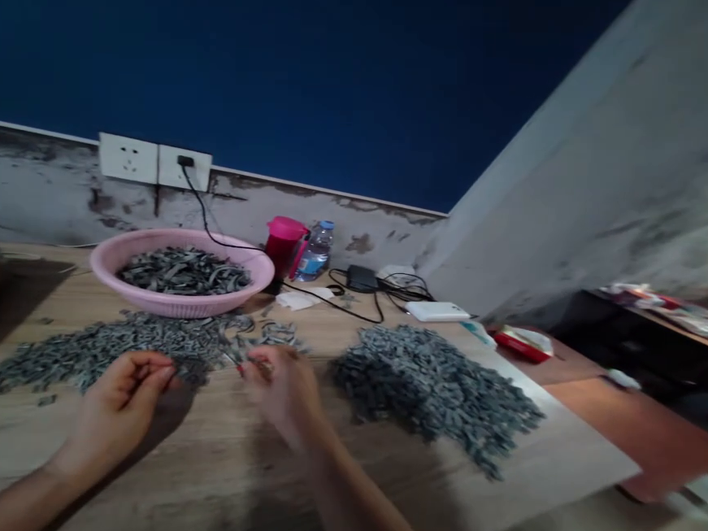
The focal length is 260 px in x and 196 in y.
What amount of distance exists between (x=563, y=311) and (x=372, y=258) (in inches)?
67.94

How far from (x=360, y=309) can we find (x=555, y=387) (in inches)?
32.98

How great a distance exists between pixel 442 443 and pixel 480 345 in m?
0.34

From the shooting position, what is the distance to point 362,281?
0.68 metres

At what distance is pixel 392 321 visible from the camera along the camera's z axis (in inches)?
23.88

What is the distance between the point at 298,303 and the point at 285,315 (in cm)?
5.4

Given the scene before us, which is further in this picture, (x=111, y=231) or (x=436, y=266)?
(x=436, y=266)

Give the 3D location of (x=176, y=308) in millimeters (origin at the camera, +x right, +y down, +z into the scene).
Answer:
(-273, 89, 341)

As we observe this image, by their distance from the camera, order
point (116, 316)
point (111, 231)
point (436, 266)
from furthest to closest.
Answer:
point (436, 266), point (111, 231), point (116, 316)

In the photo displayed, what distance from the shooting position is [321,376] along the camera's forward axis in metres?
0.38

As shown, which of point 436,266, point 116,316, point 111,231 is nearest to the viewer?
point 116,316

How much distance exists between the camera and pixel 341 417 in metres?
0.33

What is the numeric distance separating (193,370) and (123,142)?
1.583 ft

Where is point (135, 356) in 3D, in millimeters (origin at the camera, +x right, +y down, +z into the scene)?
(-197, 111, 187)

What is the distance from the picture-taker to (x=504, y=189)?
700 mm

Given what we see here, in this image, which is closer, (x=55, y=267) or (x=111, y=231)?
(x=55, y=267)

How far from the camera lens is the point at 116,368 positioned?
6.82 inches

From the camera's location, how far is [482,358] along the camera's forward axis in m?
0.60

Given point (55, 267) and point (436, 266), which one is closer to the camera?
point (55, 267)

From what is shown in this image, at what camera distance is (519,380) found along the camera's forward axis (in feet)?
1.91

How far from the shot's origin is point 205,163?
420mm

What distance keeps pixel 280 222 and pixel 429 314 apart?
0.44 meters

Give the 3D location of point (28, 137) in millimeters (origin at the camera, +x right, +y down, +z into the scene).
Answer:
(-483, -261, 275)
